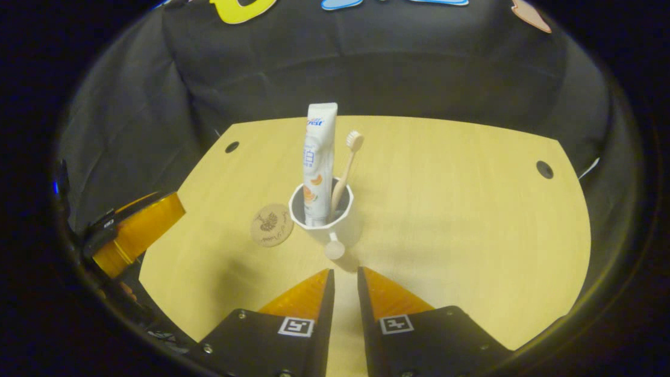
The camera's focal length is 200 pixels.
How far away does the white cup @ (347,221) sit from the point where this was shot? I need it in metres. Number only.
Answer:
0.201
Compare the round cork coaster @ (272,224) with the toothpaste tube @ (319,154): which one is closer to the camera?
Answer:
toothpaste tube
In this picture, how far from the camera is the wooden desktop @ (471,214)? I need it in metres. Number only.
Answer:
0.245
